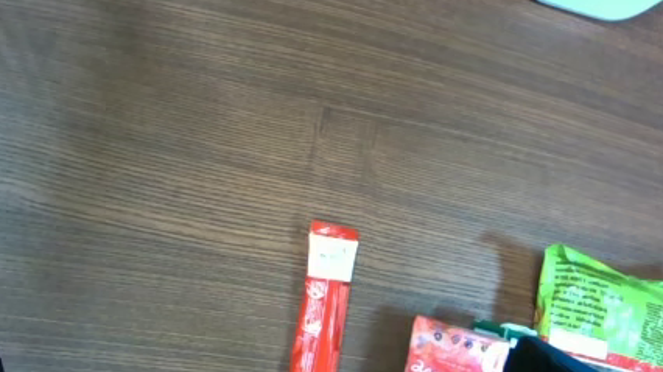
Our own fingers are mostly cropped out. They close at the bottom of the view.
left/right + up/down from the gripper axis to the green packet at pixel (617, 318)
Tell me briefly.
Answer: The gripper should go 0.229 meters right and 0.143 meters down.
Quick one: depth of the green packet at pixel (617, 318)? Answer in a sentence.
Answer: From the viewpoint of this photo, the green packet at pixel (617, 318) is 0.317 meters away.
